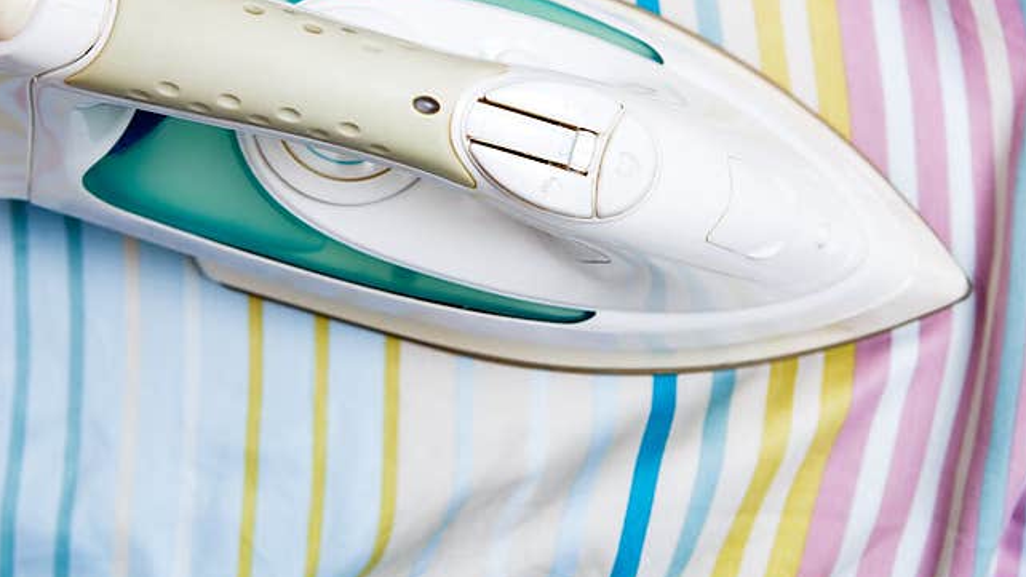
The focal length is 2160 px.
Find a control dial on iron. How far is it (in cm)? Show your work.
Location: (561, 147)
Edge pixels: (465, 115), (652, 178)
Apparent size = √((652 - 465)² + (178 - 115)²) = 197 px
Real size ≈ 5.2 cm
Distance = focal length · real size / apparent size = 2160 · 5.2 / 197 = 57.0 cm
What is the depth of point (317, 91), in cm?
55.7
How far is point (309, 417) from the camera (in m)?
0.682
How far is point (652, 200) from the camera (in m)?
0.583
